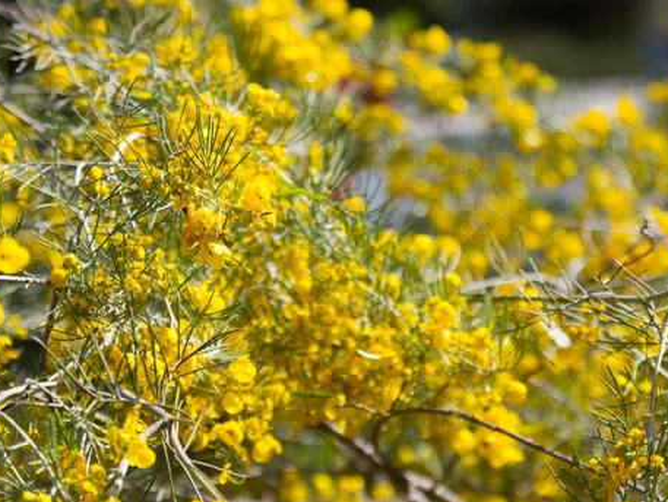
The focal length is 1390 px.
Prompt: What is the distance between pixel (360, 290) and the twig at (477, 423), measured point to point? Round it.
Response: Around 14 cm, point to point.

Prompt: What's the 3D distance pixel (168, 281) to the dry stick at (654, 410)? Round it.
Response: I get 35 cm.

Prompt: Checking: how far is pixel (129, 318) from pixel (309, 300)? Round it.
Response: 20 cm

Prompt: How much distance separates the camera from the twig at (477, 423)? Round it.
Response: That's 108 cm.

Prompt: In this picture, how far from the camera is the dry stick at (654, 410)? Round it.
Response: 96 cm or so.

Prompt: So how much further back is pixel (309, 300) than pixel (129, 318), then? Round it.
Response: About 16 cm.

